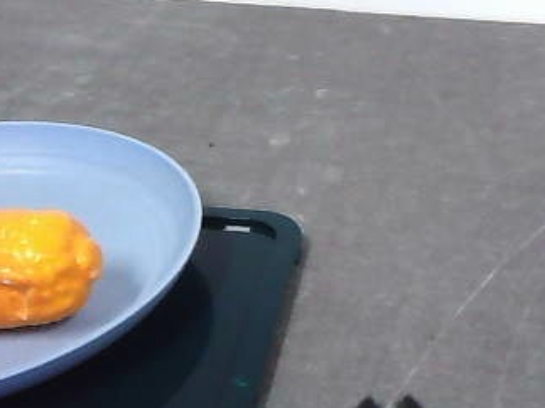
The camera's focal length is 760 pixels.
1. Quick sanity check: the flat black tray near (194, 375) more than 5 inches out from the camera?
Yes.
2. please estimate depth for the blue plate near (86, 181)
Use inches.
16.1
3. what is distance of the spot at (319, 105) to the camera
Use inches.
21.1
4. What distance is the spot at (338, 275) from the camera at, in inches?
14.2
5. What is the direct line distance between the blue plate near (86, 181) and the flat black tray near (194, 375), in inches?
5.8
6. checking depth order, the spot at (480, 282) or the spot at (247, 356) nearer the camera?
spot at (247, 356)
